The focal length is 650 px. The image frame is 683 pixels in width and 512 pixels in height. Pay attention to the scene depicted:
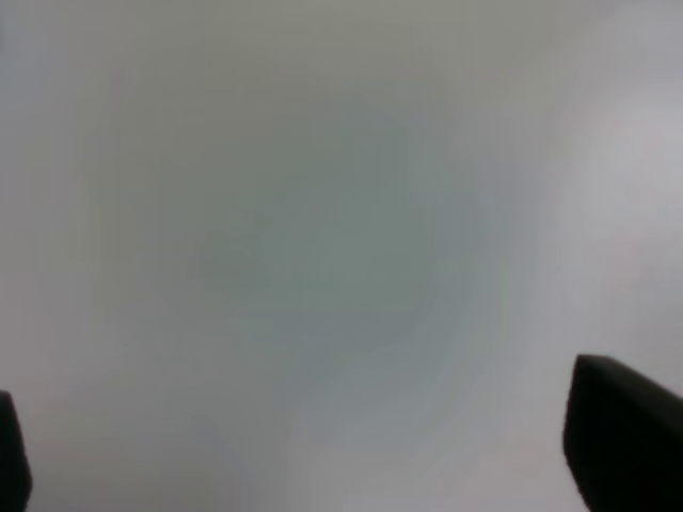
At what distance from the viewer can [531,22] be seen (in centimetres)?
59.7

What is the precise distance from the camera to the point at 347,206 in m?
0.480

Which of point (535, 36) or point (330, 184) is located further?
point (535, 36)

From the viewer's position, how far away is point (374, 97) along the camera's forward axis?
541mm

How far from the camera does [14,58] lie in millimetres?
558

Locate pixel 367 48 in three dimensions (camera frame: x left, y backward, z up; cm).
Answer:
(-1.7, -57.4, 19.3)

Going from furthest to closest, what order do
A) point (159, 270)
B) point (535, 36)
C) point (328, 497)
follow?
point (535, 36) → point (159, 270) → point (328, 497)

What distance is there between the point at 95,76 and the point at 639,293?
1.493ft

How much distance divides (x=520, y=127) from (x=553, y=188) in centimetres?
6.5

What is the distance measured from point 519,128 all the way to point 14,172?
0.388m

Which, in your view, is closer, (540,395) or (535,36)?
(540,395)

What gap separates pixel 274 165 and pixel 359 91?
4.15 inches

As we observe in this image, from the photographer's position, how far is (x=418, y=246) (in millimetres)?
462

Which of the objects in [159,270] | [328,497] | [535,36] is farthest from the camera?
[535,36]

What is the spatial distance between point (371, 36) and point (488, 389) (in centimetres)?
33.8

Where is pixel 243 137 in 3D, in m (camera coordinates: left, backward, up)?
(0.082, -0.515, 0.104)

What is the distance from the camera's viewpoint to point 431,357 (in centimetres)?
41.6

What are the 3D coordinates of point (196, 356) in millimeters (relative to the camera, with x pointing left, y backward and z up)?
(95, -414, -55)

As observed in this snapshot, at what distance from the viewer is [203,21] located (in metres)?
0.589

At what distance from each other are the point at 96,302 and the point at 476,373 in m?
0.251

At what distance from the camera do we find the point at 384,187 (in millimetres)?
491

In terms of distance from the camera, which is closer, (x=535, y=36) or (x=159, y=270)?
(x=159, y=270)

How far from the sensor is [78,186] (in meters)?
0.486
